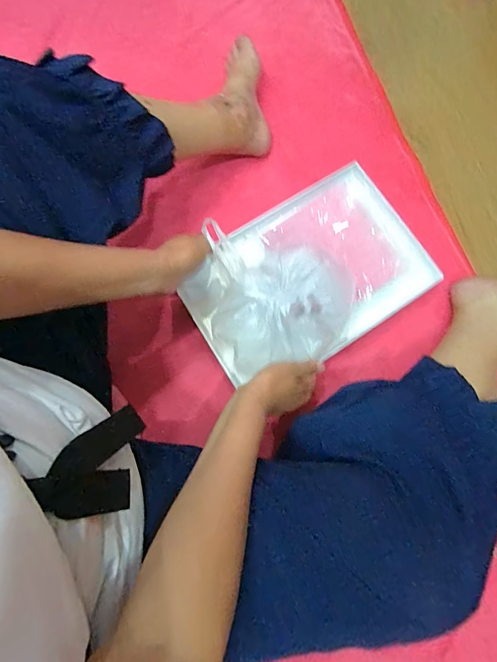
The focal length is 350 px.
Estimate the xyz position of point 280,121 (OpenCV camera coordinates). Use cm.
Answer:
(6.4, -42.0, 64.9)

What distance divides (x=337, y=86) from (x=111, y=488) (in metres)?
0.771

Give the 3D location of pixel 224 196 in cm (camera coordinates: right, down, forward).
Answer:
(-4.5, -26.1, 64.7)

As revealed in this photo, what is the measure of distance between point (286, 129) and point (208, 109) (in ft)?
0.626

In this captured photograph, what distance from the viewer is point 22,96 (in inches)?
14.02

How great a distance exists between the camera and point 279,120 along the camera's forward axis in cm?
64.9

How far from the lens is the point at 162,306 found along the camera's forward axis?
0.586 m

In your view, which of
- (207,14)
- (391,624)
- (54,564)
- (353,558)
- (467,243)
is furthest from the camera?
(207,14)

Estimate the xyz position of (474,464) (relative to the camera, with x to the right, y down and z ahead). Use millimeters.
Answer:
(237, 137, 364)

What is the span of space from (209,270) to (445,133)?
552 mm

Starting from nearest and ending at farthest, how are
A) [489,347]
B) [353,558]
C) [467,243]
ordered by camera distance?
[353,558]
[489,347]
[467,243]

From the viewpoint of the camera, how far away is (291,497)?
413 millimetres

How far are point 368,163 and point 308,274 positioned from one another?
1.052 feet

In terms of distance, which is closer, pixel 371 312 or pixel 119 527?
pixel 119 527

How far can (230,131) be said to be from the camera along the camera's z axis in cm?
55.0

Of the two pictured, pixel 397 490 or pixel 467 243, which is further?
pixel 467 243

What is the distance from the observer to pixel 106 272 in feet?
1.263

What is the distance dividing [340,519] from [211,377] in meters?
0.283

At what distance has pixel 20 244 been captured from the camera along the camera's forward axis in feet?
1.093

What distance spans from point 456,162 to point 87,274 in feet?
2.261

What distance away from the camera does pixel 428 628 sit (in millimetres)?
302

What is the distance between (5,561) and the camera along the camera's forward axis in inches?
7.40

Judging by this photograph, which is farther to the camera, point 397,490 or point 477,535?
point 397,490
